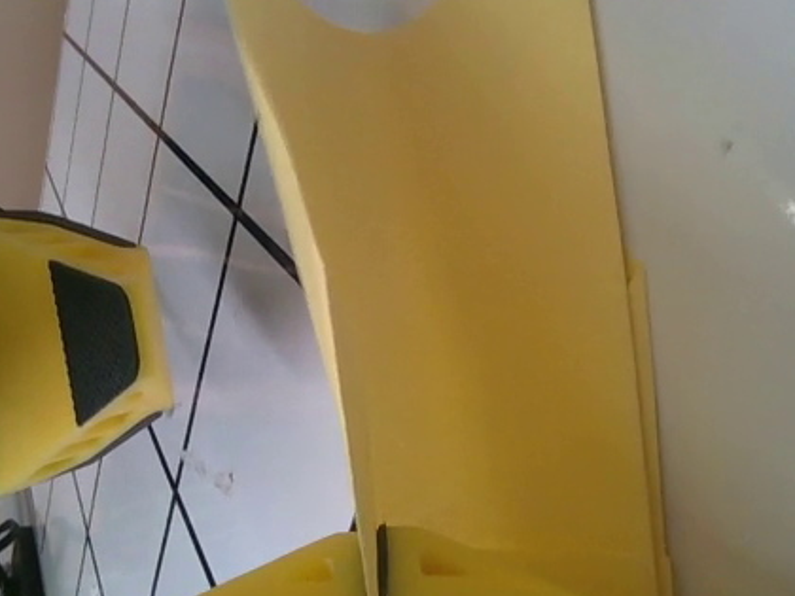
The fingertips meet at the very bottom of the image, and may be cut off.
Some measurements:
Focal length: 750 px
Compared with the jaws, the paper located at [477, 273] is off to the right.
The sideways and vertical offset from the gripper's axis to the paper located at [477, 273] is 1.6 centimetres to the right and 2.2 centimetres up.
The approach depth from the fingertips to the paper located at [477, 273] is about 4.3 centimetres.
